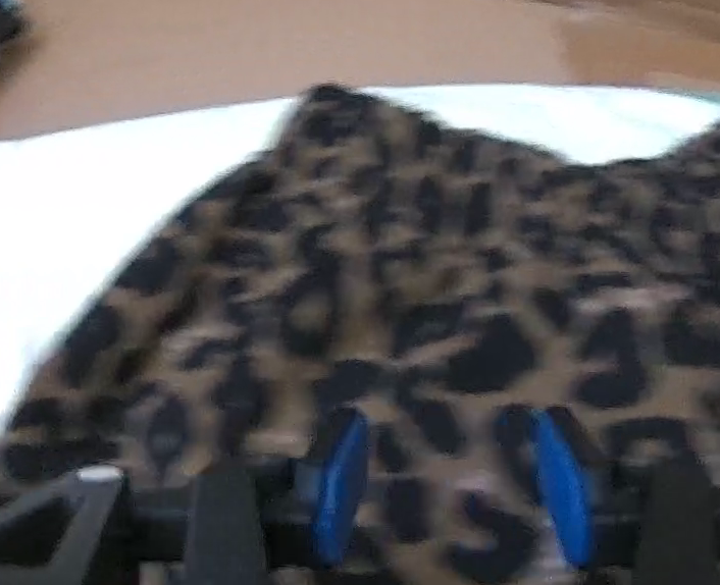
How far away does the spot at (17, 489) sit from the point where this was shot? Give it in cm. 17.7 centimeters
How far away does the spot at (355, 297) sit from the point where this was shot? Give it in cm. 20.9 centimeters
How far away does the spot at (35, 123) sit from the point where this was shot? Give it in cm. 29.3 centimeters
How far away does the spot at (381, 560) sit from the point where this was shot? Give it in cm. 18.8 centimeters
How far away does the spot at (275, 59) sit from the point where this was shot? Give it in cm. 31.4 centimeters
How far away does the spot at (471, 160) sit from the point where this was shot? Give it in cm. 23.2 centimeters
